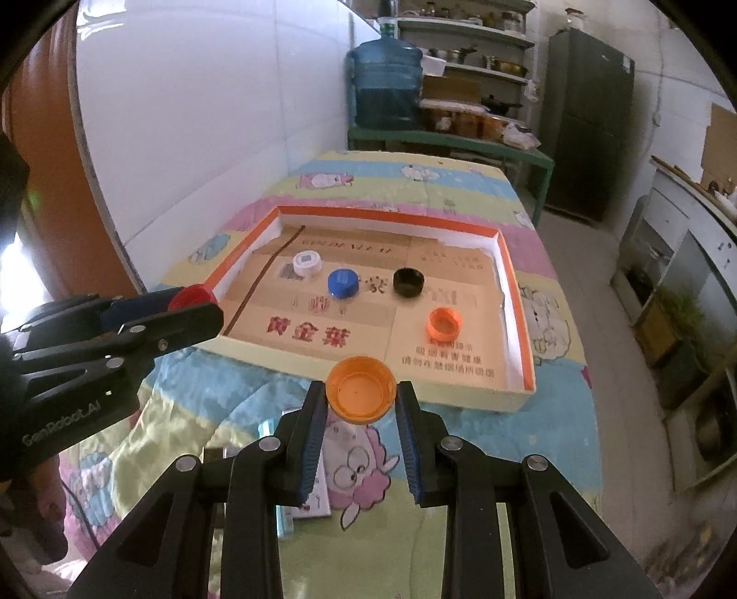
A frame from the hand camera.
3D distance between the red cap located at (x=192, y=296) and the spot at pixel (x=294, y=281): 15.3 cm
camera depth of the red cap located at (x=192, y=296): 13.7 cm
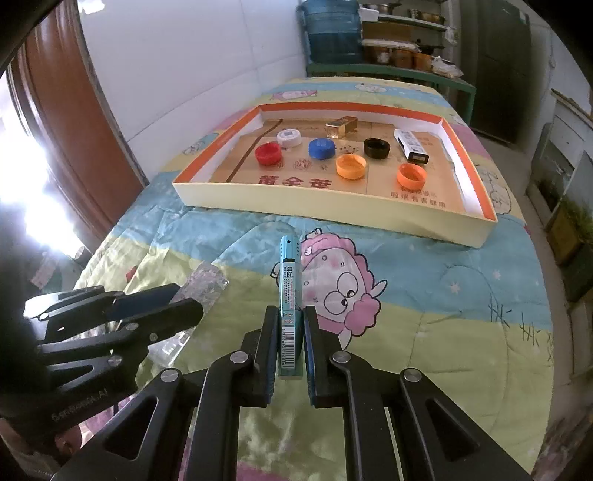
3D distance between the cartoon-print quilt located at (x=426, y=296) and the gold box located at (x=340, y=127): 22.2 cm
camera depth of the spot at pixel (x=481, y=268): 13.6 cm
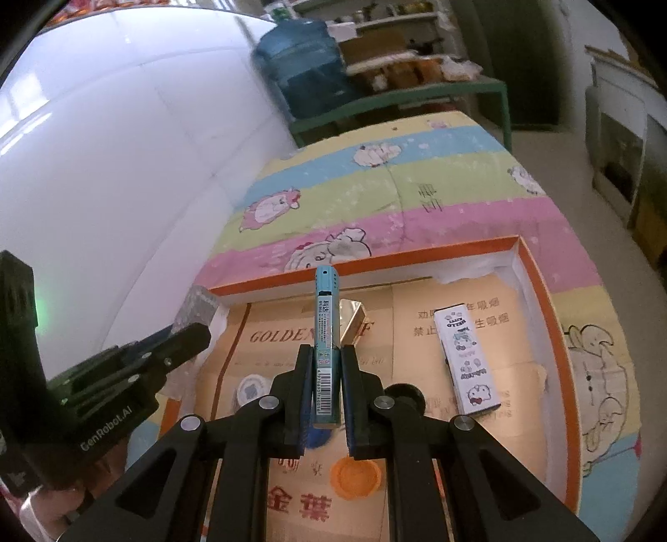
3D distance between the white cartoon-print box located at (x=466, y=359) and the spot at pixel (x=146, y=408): 17.3 cm
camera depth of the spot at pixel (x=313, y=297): 23.5 cm
